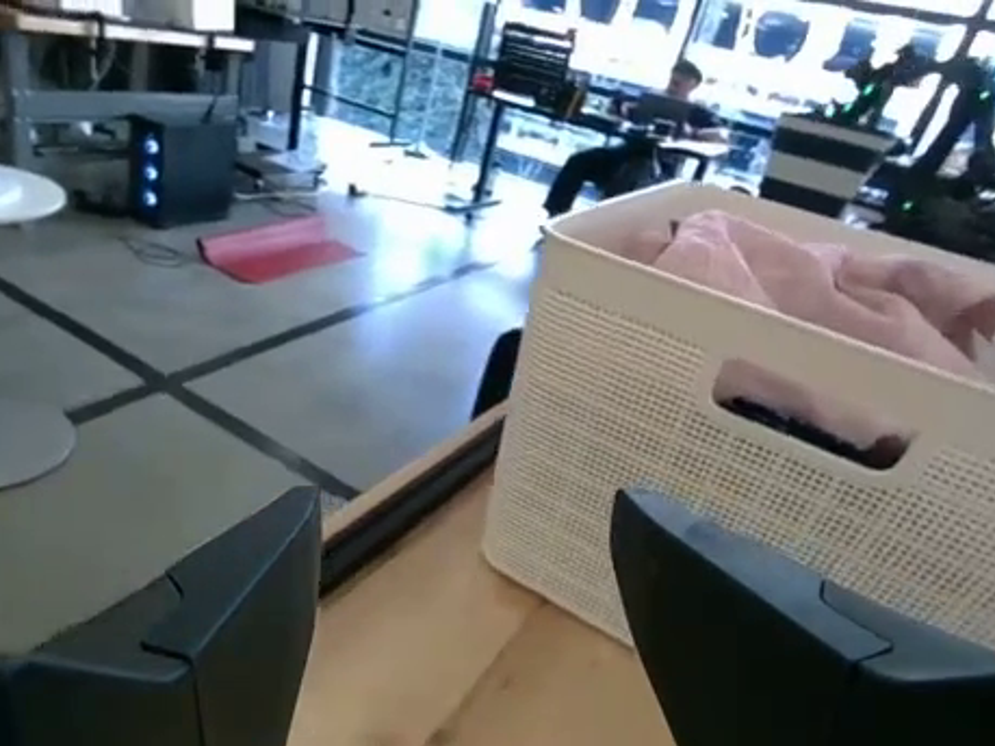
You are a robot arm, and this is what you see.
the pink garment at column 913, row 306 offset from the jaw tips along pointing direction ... 0.308 metres
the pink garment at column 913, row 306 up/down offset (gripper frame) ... down by 0.034 metres
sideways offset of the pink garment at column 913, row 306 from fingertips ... right by 0.292 metres
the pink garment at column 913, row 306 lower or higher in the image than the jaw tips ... higher
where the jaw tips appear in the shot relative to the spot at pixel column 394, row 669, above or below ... above
